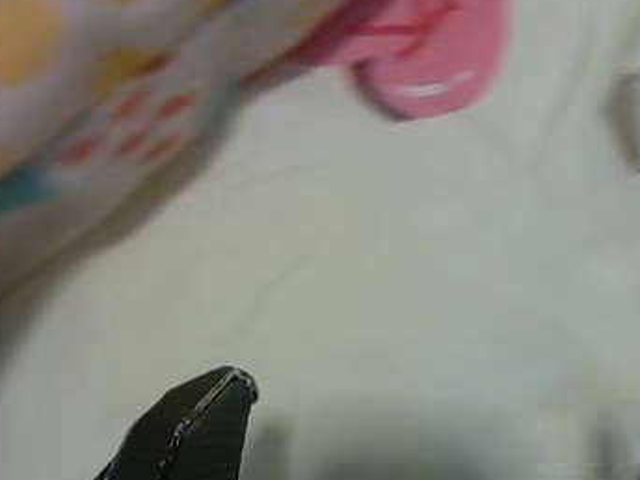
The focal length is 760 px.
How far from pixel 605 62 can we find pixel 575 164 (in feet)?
0.107

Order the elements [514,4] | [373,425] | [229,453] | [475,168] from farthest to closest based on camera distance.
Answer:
[514,4] > [475,168] > [373,425] > [229,453]

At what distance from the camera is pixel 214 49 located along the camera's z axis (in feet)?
0.550

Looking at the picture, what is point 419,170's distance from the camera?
19.0cm

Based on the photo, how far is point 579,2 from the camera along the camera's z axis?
210 mm

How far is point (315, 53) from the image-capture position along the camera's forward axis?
20.3 cm

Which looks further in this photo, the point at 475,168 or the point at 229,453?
the point at 475,168

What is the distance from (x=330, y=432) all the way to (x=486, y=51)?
0.108 meters

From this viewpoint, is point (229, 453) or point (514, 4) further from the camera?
point (514, 4)

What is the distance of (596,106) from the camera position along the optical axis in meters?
0.195

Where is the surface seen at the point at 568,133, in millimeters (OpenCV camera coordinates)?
(64, -27, 193)

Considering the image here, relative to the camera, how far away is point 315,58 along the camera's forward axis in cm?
20.2

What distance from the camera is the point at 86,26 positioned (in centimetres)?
14.3

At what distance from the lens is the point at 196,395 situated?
0.099 metres

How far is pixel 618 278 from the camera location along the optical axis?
0.178 metres

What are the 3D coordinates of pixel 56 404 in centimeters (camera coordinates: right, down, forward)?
(-5.8, 3.7, 17.5)

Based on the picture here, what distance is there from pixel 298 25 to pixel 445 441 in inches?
4.05

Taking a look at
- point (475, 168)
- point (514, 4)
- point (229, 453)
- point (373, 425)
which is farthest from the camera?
point (514, 4)

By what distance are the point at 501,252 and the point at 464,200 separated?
0.016 meters

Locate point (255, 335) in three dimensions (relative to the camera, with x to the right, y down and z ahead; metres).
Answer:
(-0.014, 0.022, 0.176)

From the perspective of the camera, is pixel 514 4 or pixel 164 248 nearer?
pixel 164 248

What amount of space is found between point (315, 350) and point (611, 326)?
0.071m

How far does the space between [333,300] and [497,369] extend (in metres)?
0.041
